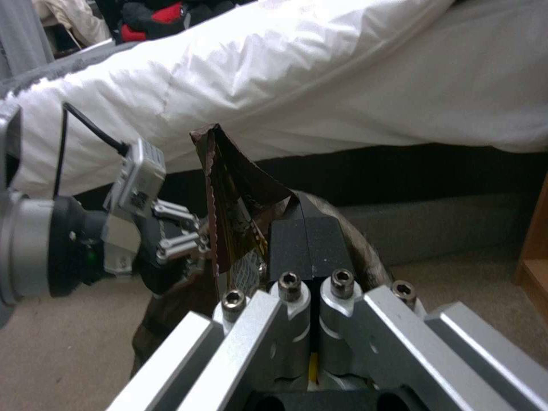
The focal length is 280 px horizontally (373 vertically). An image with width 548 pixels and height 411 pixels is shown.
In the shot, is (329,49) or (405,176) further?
(405,176)

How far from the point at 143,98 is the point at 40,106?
33.6 cm

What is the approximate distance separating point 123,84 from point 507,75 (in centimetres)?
82.4

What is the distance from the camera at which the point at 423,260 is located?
0.870 m

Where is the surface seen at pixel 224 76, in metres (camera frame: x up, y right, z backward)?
(0.199, -0.104, -0.569)

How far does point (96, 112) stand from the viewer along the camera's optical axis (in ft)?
2.237

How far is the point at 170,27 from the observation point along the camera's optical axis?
87.2 centimetres

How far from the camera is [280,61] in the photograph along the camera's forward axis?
1.755 ft

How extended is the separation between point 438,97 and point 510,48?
13.3 cm

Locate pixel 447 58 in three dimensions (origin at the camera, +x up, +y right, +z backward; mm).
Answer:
(217, 338, -542)

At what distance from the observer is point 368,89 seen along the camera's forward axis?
22.54 inches

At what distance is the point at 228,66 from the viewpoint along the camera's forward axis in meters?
0.567

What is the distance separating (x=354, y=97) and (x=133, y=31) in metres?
0.761

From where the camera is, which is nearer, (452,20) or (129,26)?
(452,20)

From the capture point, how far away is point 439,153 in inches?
27.43

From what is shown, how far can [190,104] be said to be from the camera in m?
0.594
